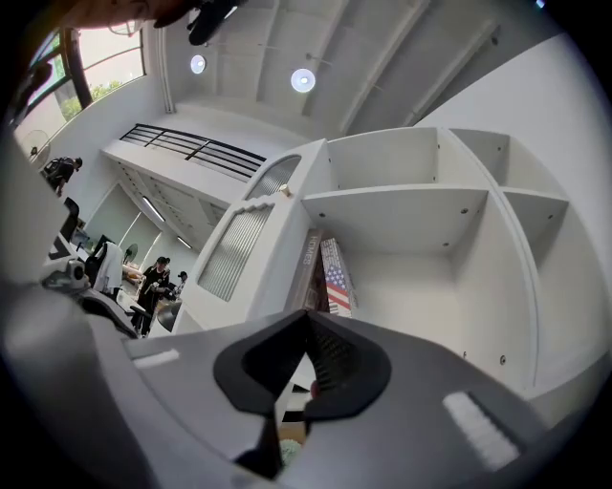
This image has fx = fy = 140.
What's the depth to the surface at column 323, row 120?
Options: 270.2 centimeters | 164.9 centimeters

270.2 centimeters

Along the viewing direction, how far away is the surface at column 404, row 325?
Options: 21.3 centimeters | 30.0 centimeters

30.0 centimeters

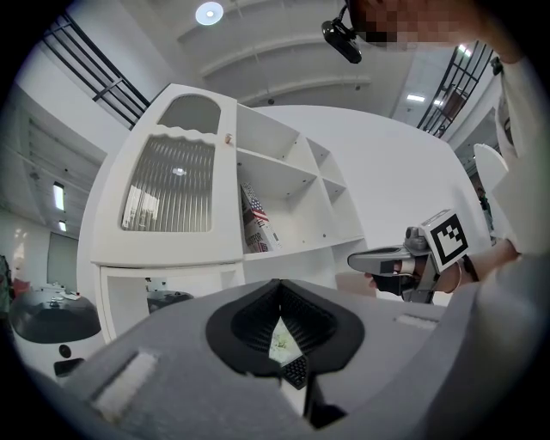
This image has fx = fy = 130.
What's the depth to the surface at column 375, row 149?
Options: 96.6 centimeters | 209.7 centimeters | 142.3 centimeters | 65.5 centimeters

96.6 centimeters

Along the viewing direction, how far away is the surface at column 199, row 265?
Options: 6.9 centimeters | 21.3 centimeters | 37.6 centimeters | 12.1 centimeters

21.3 centimeters

